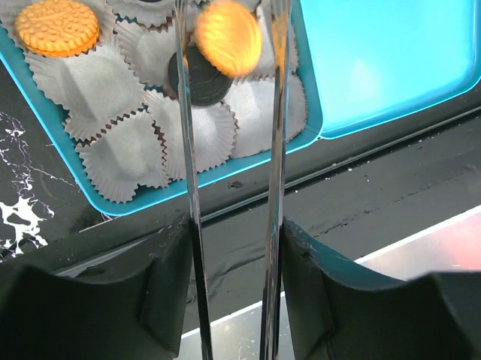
### If a robot correctly reported which side of the orange cookie seen at [54, 28] the black cookie seen at [209, 84] is on, what did it report, left or right?
Right

### From the camera's view, to sweep the orange cookie seen at [54, 28] away from the gripper, do you sweep to the right?
No

